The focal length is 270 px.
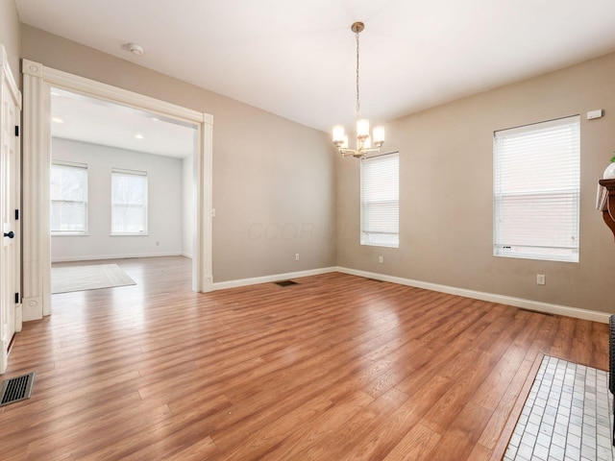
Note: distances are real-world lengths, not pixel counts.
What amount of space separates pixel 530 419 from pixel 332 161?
504 cm

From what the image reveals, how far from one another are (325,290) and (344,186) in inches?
96.0

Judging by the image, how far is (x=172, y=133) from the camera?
604 centimetres

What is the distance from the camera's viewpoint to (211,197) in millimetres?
4031

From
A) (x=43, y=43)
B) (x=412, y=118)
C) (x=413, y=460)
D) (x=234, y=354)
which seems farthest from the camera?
(x=412, y=118)

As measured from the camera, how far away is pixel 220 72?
3484mm

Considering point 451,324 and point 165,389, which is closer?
point 165,389

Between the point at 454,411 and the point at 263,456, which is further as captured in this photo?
the point at 454,411

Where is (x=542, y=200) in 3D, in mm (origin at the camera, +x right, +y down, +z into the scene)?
(2903, -374, 3330)

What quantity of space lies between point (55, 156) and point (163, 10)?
6.19 metres

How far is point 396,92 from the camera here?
3.88m

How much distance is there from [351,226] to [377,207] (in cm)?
71

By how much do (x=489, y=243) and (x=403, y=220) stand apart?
1325 mm

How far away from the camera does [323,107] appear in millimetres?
4469

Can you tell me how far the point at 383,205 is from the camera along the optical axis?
5.02 meters

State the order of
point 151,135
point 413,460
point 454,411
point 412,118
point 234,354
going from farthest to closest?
point 151,135 → point 412,118 → point 234,354 → point 454,411 → point 413,460

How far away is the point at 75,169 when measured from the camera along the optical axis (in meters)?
6.81

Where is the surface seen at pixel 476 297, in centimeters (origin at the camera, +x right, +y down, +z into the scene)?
(237, 94, 379)

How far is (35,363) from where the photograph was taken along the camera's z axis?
6.34 feet

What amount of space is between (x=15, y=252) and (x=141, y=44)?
8.05ft

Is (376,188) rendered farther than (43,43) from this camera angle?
Yes

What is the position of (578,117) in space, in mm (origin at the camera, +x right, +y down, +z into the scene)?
(3082, -1286, 3070)

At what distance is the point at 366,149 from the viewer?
2.95 m
